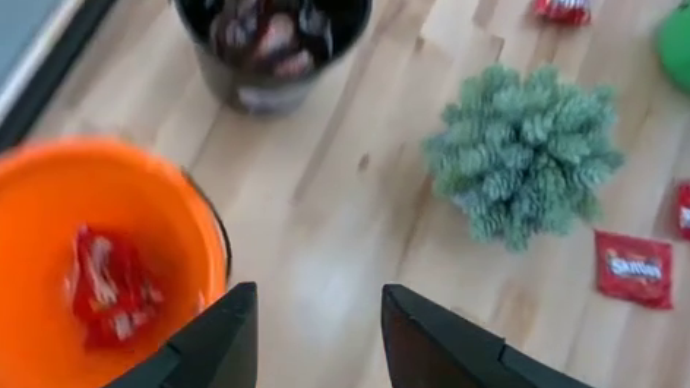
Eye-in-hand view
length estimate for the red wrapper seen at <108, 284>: 98 mm.
